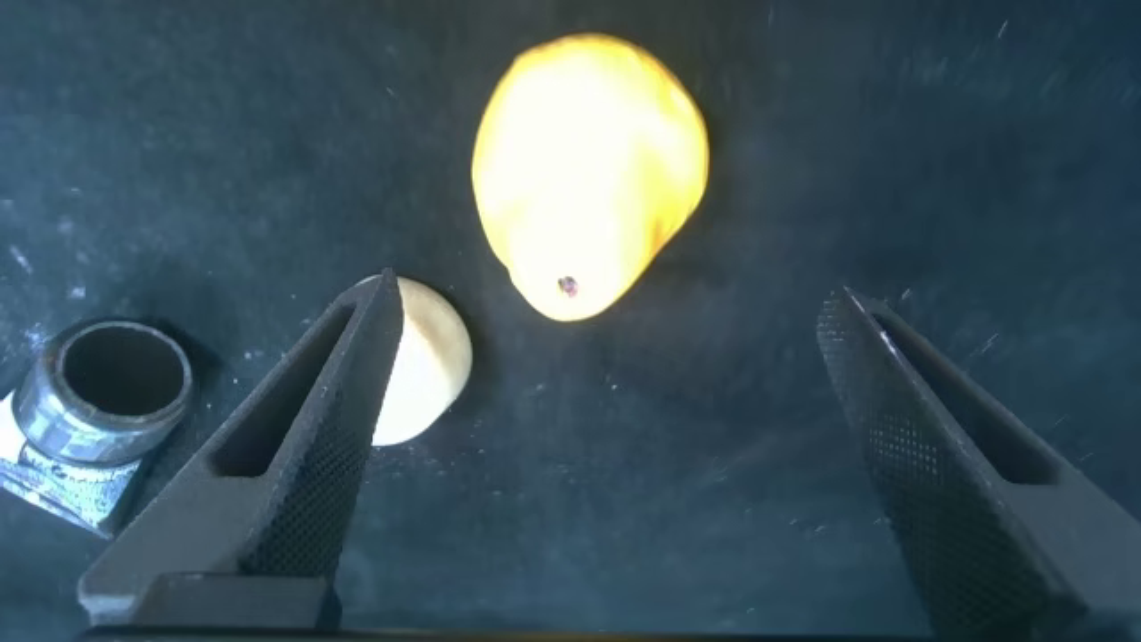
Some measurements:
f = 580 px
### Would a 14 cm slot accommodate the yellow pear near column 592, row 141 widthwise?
Yes.

